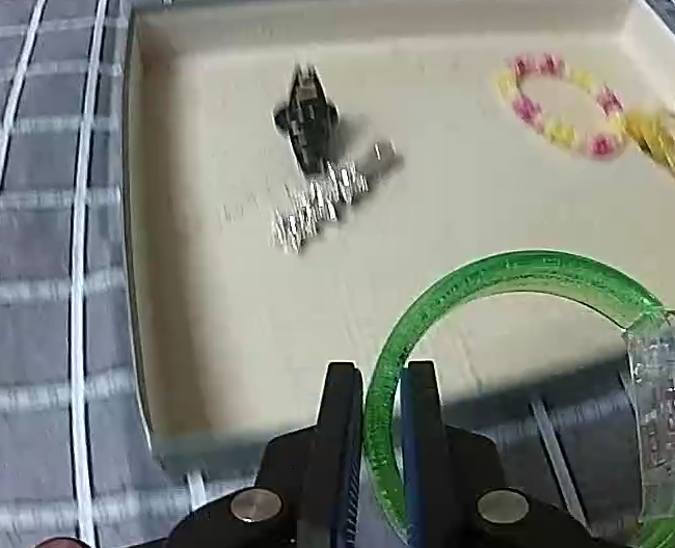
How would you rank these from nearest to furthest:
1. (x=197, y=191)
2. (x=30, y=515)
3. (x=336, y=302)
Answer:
(x=30, y=515)
(x=336, y=302)
(x=197, y=191)

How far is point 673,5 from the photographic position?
0.395 metres

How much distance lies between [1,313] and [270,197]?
118 mm

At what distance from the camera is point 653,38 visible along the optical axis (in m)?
0.327

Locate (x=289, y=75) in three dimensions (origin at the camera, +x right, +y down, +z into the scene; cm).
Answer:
(-2.4, -9.7, 30.2)

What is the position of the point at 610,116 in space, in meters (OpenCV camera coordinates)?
(0.140, -0.080, 0.301)

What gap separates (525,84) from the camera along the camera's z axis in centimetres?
31.1

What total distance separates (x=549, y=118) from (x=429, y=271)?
0.115 m

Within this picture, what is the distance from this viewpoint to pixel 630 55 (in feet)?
1.132

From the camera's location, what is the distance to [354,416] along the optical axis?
0.360ft

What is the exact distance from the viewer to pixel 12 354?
21.3 centimetres

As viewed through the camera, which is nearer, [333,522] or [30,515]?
[333,522]

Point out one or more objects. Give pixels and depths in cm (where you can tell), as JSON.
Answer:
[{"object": "black hair clip", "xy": [309, 120], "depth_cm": 25.4}, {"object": "pink-and-yellow bead bracelet", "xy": [569, 110]}, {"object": "green translucent bangle", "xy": [543, 271]}, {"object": "grey checked cloth", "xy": [14, 235], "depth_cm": 23.8}, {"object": "cream tray", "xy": [169, 338], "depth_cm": 21.6}]

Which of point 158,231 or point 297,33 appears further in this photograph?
point 297,33

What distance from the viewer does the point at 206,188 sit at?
0.257 meters

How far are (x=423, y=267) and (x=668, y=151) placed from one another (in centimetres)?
15.7

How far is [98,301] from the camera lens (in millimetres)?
229

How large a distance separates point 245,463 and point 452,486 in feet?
0.384
